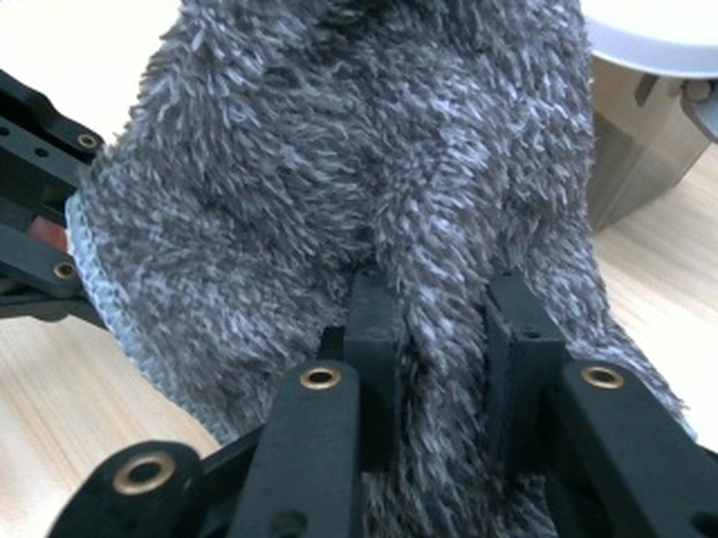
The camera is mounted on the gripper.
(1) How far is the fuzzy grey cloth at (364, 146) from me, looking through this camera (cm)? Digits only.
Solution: 9.3
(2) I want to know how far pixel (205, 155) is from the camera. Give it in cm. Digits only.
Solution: 9.2
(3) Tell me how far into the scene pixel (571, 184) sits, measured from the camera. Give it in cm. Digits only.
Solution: 9.9
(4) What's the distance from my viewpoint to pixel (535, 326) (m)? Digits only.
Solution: 0.076
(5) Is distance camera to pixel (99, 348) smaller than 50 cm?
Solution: yep
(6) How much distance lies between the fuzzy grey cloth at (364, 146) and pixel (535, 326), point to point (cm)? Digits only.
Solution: 4.6
